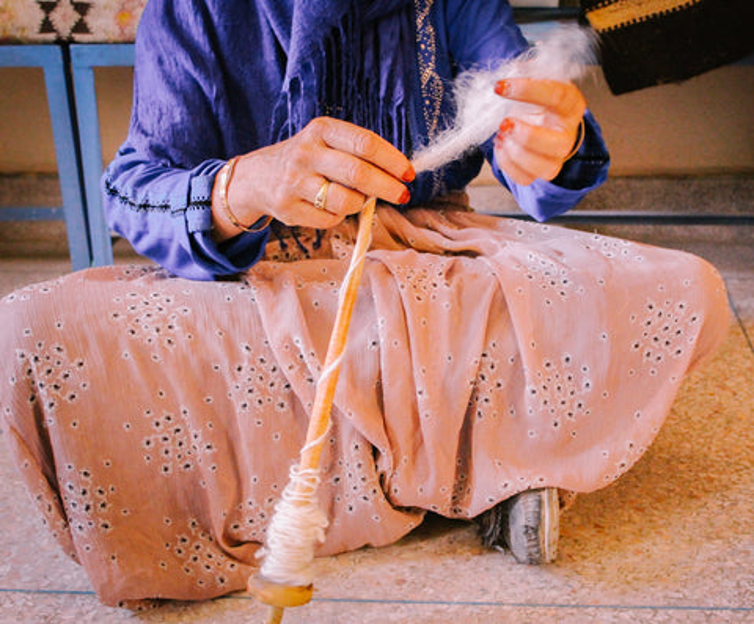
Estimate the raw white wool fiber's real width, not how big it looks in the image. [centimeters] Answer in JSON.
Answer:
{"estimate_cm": 6.1}
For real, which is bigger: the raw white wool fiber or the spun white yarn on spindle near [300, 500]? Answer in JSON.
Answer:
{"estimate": "spun white yarn on spindle"}
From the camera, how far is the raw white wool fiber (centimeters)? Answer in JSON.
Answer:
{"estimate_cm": 110.7}
